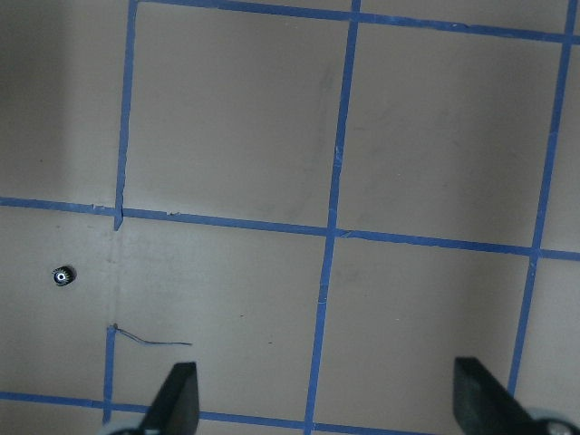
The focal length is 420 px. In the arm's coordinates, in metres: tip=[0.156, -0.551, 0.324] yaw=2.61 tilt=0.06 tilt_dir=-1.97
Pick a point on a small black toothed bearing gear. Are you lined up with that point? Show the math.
Small black toothed bearing gear: at (63, 275)
Where the gripper would land: (305, 253)
Gap right in the picture ≈ -0.281 m
Gap up in the picture ≈ -0.020 m
Picture right, in the arm's axes = (cos(yaw), sin(yaw)) = (cos(2.61), sin(2.61)) = (-0.862, 0.507)
Picture up, in the arm's axes = (-sin(yaw), cos(yaw)) = (-0.507, -0.862)
Move = gap right · picture right + gap up · picture up = -0.281 · (-0.862, 0.507) + (-0.020) · (-0.507, -0.862) = (0.252, -0.125) m
New position = tip + move = (0.156, -0.551) + (0.252, -0.125) = (0.408, -0.676) m
Length of the move = √(0.252² + (-0.125)²) = 0.281 m
Lined up (within 0.02 m)? 0.281 ≥ 0.02, so no
